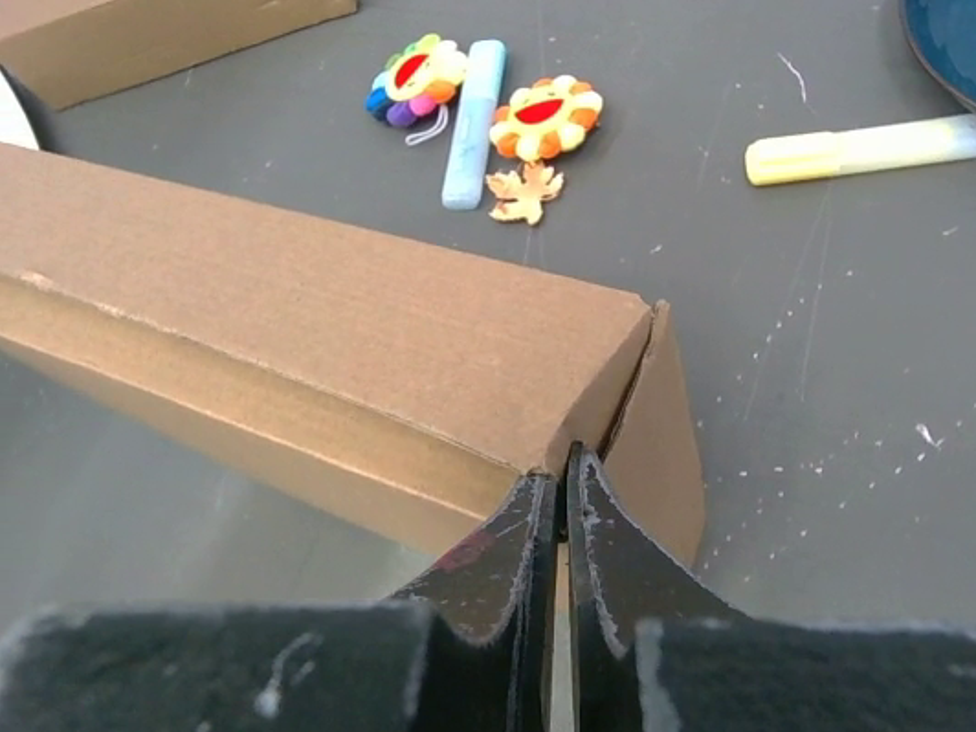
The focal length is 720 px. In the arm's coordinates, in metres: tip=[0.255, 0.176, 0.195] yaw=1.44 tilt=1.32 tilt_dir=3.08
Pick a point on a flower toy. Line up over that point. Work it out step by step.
Flower toy: pixel (549, 116)
Spot straight below the gripper: (565, 467)
Gap right in the image: about -0.053 m
Gap up in the image: about 0.259 m
Image right, in the arm's axes = (cos(yaw), sin(yaw)) = (cos(1.44), sin(1.44)) = (0.130, 0.991)
Image up, in the arm's axes = (-sin(yaw), cos(yaw)) = (-0.991, 0.130)
Move = gap right * image right + gap up * image up = -0.053 * (0.130, 0.991) + 0.259 * (-0.991, 0.130) = (-0.264, -0.019) m
Goal = tip + move = (0.255, 0.176) + (-0.264, -0.019) = (-0.009, 0.157) m
Length of the move = sqrt((-0.264)^2 + (-0.019)^2) = 0.265 m
Lined up to begin with (within 0.02 m)? 0.265 >= 0.02, so no
